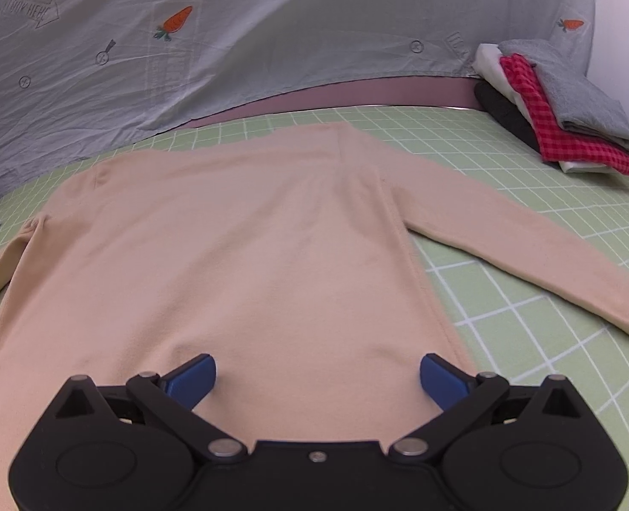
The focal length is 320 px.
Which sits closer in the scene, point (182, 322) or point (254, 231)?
point (182, 322)

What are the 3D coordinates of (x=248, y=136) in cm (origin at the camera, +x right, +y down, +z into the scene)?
(-9.1, -16.5, 41.2)

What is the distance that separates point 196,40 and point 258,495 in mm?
545

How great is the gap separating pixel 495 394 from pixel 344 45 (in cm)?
56.5

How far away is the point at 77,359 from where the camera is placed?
0.15 metres

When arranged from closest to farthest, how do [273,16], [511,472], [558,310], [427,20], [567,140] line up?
[511,472]
[558,310]
[567,140]
[273,16]
[427,20]

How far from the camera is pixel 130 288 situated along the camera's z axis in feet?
0.64

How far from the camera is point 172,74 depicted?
0.42 meters

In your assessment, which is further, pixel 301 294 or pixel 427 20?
pixel 427 20

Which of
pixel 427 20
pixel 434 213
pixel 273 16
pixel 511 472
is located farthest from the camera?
pixel 427 20

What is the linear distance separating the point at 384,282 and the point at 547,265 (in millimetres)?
143

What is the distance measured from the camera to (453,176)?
30.6cm

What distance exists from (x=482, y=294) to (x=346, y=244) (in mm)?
99

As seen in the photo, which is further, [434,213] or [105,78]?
[105,78]

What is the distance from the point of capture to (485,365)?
0.15 m

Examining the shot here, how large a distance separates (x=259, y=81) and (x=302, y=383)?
1.590 feet

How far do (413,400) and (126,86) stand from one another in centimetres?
57.4

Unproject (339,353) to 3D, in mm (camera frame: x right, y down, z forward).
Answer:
(13, 50, 158)

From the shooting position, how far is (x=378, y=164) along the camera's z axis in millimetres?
313

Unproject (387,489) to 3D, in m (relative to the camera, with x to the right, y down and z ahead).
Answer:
(0.012, 0.039, 0.042)

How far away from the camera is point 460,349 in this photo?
0.15 metres

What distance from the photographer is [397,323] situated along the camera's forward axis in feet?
0.56

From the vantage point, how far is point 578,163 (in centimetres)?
32.5
